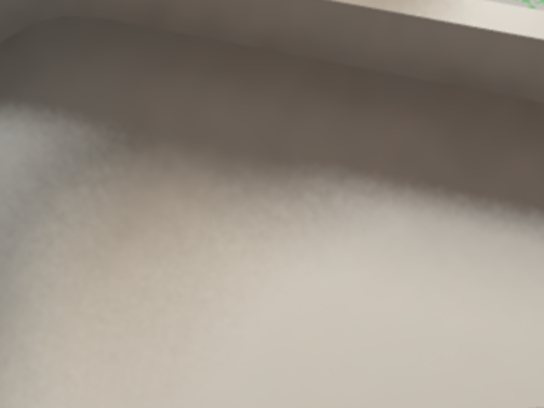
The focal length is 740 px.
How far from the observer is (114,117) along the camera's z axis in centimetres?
18.2

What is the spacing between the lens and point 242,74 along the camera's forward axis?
7.19 inches

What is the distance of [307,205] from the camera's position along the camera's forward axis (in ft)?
0.57

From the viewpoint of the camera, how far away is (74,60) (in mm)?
186

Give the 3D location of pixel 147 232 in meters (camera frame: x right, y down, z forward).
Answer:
(-0.029, 0.006, 0.174)

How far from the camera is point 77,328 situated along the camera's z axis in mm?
170

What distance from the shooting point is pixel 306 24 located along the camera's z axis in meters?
0.17

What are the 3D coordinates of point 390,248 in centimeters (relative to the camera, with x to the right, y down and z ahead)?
(2.7, 1.0, 17.0)

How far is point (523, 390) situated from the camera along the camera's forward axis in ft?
0.53

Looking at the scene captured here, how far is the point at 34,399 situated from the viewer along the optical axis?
0.547ft
